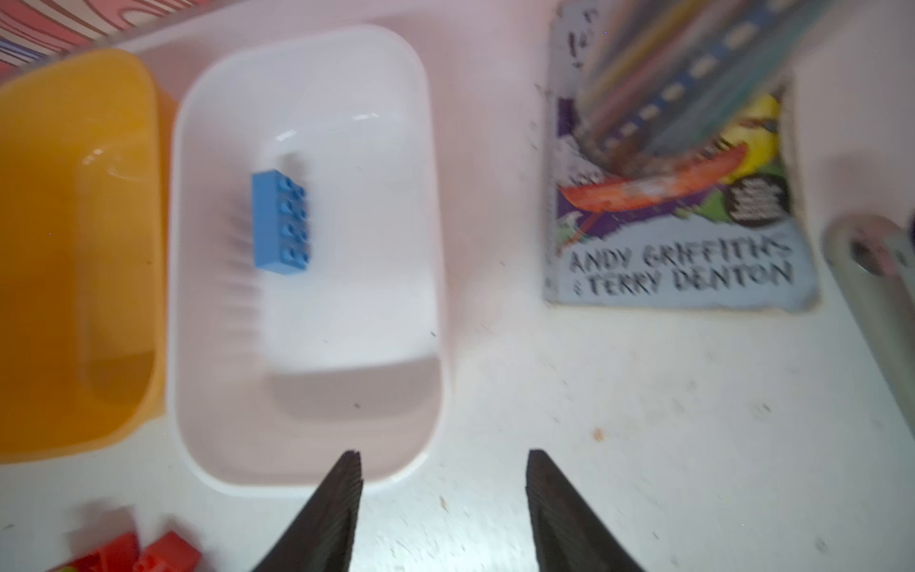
Operator: Suppose the book at (x=678, y=248) and the blue lego at (x=280, y=220) switched positions. On which side of the book at (x=678, y=248) would the blue lego at (x=280, y=220) then be, left or right?
Robot: right
Operator: From the camera's view, which way should the book at (x=678, y=248) be slid if it is meant to get closer to the blue lego at (x=280, y=220) sideways: right or left?
Robot: left
